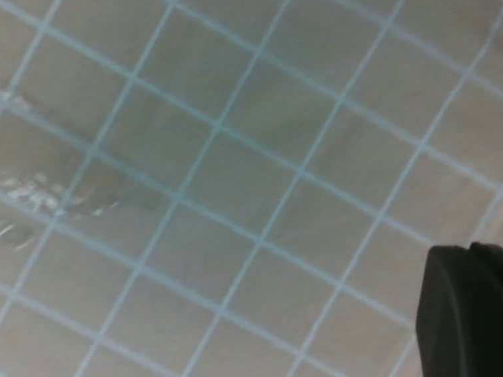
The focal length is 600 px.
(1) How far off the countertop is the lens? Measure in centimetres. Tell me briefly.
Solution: The camera is at 29.3cm.
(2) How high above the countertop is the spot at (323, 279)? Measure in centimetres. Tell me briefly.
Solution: Its height is 0.0cm.
